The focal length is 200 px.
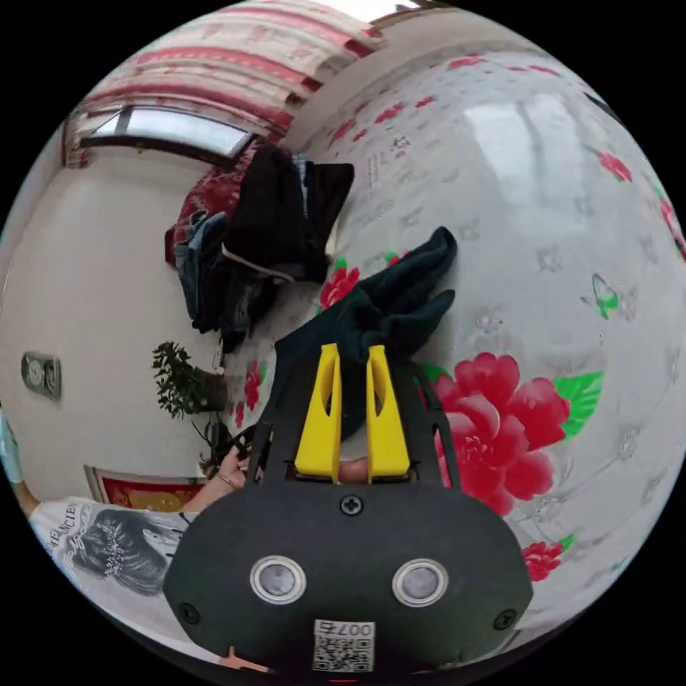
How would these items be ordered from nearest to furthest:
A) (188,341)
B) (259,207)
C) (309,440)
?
(309,440), (259,207), (188,341)

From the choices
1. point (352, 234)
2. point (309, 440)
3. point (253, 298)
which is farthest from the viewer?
point (253, 298)

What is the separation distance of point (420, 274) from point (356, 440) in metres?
0.232

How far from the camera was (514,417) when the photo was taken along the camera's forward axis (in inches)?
5.57

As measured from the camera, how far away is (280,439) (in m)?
0.067

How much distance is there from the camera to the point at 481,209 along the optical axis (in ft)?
0.609

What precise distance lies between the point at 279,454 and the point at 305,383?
0.035 meters

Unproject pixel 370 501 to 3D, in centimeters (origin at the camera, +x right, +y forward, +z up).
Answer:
(0.7, 4.5, -4.1)

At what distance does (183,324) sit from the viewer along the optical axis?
3.265ft

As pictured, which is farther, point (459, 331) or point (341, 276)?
point (341, 276)

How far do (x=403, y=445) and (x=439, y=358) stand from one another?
0.176 metres

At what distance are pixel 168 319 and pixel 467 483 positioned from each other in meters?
1.461

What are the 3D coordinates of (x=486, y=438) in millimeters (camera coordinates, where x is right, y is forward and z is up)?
(143, 157, -88)

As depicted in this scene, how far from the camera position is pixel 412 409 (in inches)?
3.01

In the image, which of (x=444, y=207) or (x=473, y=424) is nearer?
(x=473, y=424)

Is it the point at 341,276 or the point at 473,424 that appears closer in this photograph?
the point at 473,424

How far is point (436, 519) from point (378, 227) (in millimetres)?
396

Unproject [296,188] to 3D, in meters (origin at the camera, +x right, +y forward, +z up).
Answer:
(-0.095, 0.317, 0.322)

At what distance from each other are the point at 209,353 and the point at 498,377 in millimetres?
1371

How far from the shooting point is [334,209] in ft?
1.242

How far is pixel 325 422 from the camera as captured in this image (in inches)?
2.90

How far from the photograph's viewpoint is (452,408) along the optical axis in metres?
0.191

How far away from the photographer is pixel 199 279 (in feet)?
1.450
